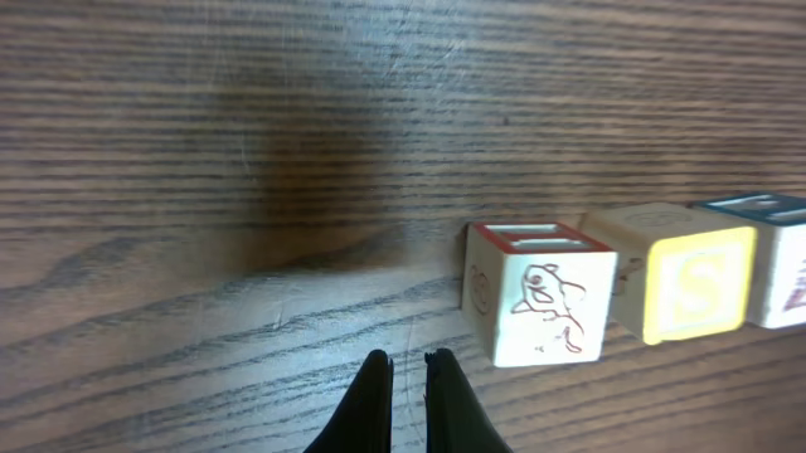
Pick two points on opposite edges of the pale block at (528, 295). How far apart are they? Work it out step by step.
Physical span ≈ 4.0 cm
Endpoints: (462, 295), (608, 295)
Apparent span = 608 - 462 = 146 px
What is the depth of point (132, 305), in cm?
11.3
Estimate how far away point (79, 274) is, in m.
0.109
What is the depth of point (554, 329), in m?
0.102
